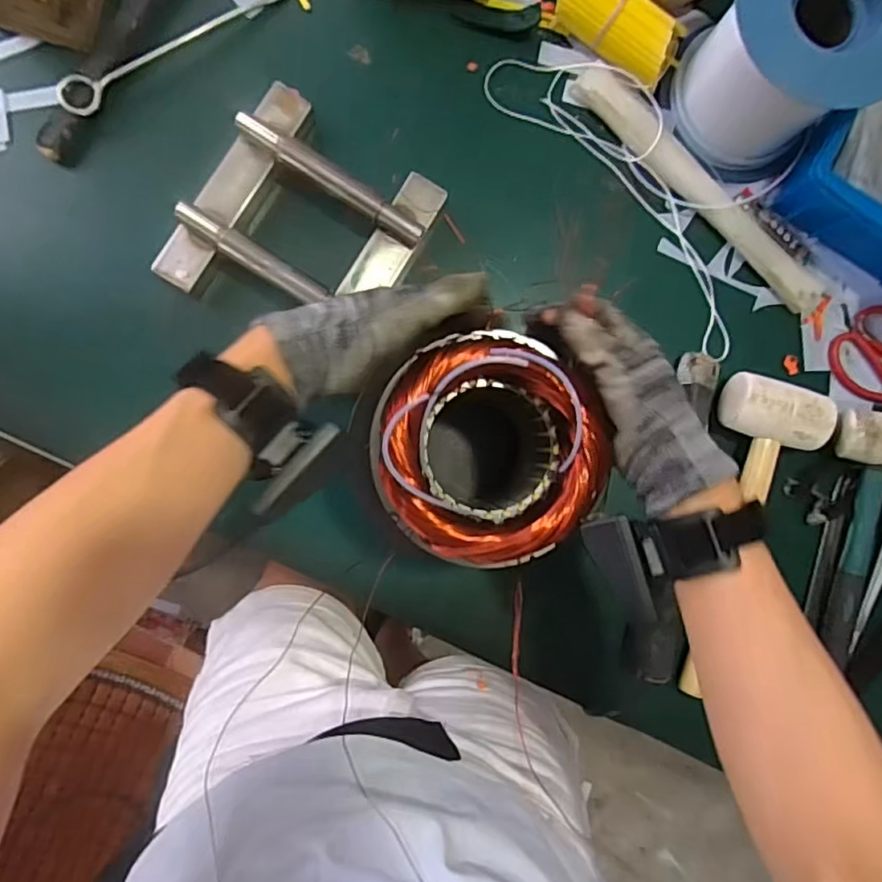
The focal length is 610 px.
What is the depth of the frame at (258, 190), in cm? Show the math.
Endpoints: (304, 98), (177, 289)
Real size ~ 19.6 cm
Size in pixels = sqrt((304 - 177)**2 + (289 - 98)**2) = 229 px
Depth = focal length * real size / size in pixels = 610 * 19.6 / 229 = 52.2 cm
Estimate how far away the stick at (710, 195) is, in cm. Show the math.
Endpoints: (580, 71), (816, 309)
Real size ~ 31.3 cm
Size in pixels = sqrt((816 - 580)**2 + (309 - 71)**2) = 335 px
Depth = focal length * real size / size in pixels = 610 * 31.3 / 335 = 57.0 cm
